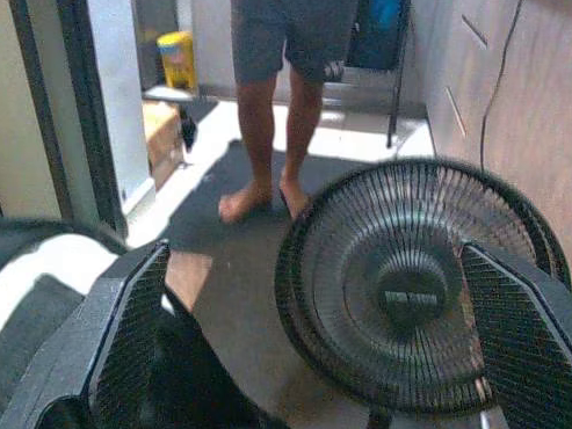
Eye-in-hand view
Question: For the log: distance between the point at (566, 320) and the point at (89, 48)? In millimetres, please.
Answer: Around 1210 millimetres

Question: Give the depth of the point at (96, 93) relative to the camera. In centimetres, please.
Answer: Around 114.3 centimetres

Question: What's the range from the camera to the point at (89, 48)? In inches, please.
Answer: Around 43.0 inches

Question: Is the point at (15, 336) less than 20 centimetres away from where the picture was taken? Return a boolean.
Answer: False

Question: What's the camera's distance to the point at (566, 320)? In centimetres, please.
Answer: Around 8.2 centimetres

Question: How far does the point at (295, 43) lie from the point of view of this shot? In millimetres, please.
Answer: Around 1335 millimetres

